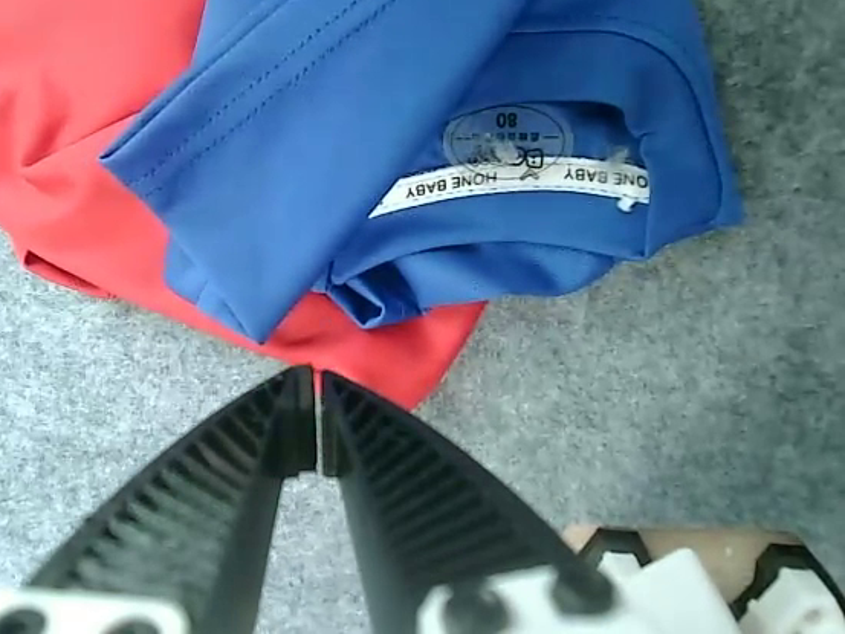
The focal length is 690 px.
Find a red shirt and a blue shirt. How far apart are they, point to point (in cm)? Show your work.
Red shirt: at (35, 101), depth ≈ 20.9 cm
Blue shirt: at (372, 101), depth ≈ 18.3 cm
Difference in the image plane ≈ 10.1 cm
Depth difference = 20.9 - 18.3 = 2.6 cm
Total distance = √(difference in the image plane² + depth difference²) = √(10.1² + 2.6²) = 10.4 cm
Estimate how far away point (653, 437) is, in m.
0.226
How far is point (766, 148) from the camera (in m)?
0.206
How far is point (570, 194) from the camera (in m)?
0.203
